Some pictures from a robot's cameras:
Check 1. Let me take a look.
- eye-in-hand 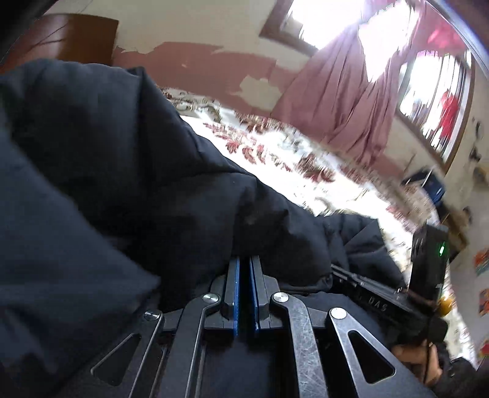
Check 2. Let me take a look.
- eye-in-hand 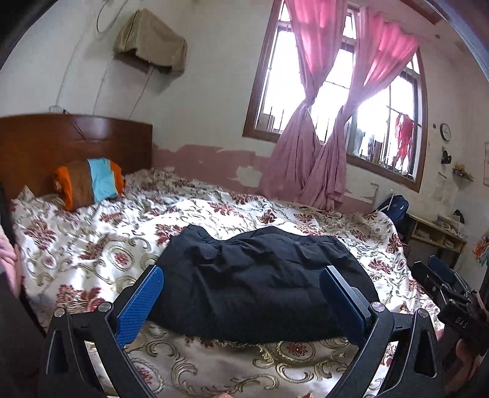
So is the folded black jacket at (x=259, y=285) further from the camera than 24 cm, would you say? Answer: Yes.
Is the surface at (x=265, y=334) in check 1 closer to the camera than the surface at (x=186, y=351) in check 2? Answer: Yes.
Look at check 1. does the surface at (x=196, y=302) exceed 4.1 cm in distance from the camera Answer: Yes.
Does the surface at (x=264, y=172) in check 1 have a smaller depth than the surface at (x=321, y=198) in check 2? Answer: Yes.
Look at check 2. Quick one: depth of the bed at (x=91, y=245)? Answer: 49.6 cm.
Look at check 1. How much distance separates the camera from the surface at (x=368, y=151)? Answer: 84.1 cm.
